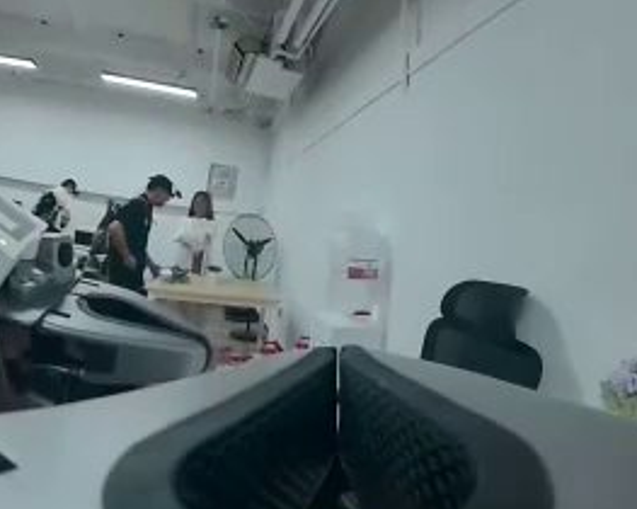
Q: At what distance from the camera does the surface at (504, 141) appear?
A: Around 1.13 m.
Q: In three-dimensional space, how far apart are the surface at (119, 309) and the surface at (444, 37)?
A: Around 1.75 m.
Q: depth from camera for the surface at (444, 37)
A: Around 1.46 m.
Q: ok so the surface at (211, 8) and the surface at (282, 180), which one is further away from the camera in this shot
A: The surface at (282, 180).
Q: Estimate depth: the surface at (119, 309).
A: Around 0.26 m.
